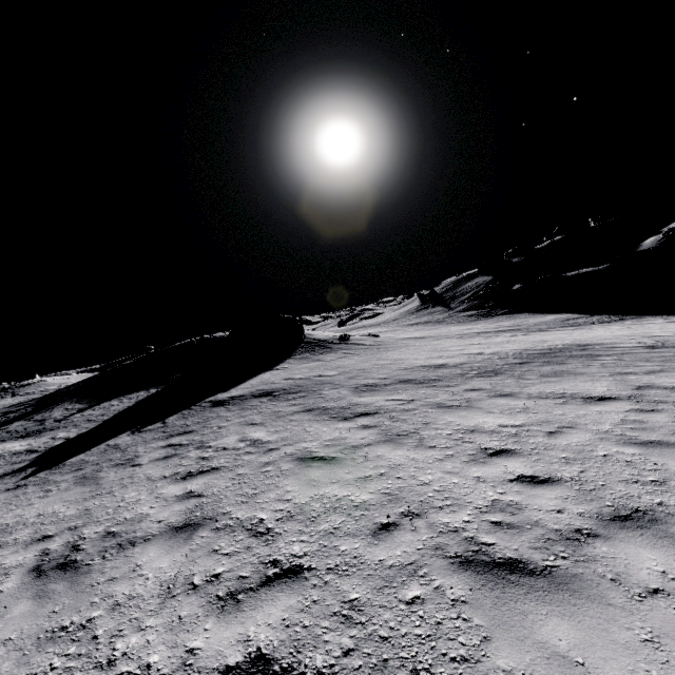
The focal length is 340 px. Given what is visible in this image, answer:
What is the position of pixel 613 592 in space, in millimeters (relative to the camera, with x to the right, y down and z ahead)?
(2410, 2226, 2949)

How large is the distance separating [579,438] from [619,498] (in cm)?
202

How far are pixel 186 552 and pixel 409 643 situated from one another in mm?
3221

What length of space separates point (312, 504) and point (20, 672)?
10.9ft

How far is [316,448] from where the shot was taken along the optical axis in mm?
7445

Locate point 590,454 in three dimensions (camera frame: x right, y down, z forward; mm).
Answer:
(4052, 1870, 5414)

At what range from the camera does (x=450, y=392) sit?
1051 cm

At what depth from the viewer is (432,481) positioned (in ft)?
17.3

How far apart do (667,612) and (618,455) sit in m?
3.11

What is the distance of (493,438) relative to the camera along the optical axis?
6578mm

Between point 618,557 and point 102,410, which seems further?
point 102,410

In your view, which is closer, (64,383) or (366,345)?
(366,345)

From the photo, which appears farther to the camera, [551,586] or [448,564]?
[448,564]

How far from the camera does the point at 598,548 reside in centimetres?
346

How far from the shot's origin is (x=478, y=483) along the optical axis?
501 cm

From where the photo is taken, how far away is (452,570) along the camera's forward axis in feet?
11.3

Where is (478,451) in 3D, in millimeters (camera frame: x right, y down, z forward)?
(2534, 2060, 6074)

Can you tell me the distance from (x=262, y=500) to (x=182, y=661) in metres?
2.61

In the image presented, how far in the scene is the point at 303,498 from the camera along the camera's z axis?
5.39 meters

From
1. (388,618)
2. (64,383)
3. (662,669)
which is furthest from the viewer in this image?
(64,383)

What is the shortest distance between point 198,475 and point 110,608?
3375 millimetres

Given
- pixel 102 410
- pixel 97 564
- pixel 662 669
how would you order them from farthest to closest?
pixel 102 410 → pixel 97 564 → pixel 662 669

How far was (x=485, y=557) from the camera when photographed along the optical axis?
3.55 meters
